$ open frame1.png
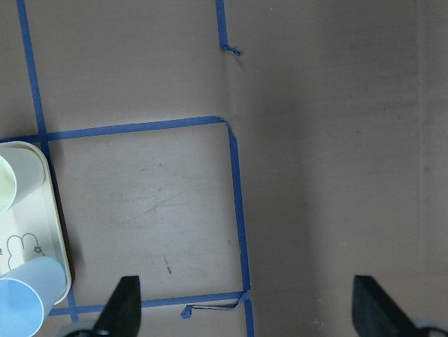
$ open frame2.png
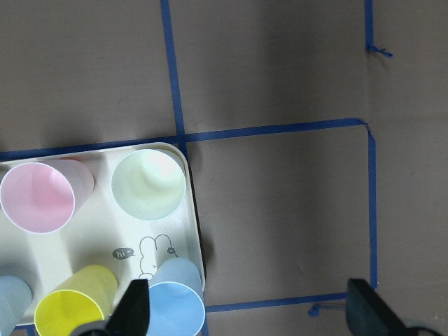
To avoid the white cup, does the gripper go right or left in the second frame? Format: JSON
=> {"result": "right"}
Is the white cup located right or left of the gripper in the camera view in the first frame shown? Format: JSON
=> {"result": "left"}
